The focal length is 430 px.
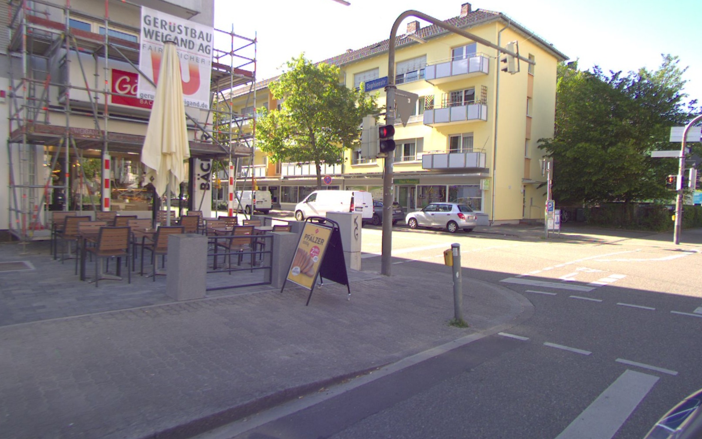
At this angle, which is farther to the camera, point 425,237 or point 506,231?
point 506,231

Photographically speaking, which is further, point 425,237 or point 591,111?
point 591,111

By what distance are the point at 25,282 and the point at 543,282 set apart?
28.8 ft

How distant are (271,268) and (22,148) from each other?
7676 mm

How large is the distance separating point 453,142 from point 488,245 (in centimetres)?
1737

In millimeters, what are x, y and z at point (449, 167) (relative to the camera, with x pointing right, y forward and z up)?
(6310, 28393, 3248)

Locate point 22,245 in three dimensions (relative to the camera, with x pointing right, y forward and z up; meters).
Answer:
(-7.28, 9.13, -0.55)

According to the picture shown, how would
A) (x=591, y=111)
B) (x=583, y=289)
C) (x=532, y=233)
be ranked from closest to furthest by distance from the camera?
(x=583, y=289)
(x=532, y=233)
(x=591, y=111)

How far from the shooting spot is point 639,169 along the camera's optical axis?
95.0 feet

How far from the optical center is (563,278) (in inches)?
359

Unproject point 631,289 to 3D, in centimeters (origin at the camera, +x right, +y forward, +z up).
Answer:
(496, 805, -120)

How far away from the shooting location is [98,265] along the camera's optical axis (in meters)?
7.37

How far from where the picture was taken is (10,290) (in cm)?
543

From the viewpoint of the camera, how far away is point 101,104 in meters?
10.2

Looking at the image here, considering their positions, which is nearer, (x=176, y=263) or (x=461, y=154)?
(x=176, y=263)

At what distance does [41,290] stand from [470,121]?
25852mm

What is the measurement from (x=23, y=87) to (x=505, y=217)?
25.0m

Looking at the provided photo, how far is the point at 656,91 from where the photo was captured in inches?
1022

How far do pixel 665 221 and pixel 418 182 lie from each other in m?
14.2

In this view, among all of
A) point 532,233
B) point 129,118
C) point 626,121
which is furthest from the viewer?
point 626,121

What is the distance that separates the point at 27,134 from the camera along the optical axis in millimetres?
8428

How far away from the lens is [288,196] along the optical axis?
41622mm

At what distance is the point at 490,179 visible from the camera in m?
26.6
